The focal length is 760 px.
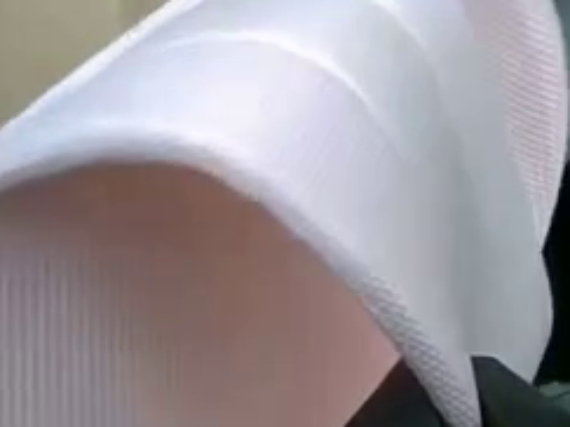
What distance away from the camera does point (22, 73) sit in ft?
0.996

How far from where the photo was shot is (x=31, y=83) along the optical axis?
0.303 meters

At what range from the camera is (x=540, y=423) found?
0.077 m

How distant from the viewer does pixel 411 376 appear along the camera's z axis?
0.313 ft
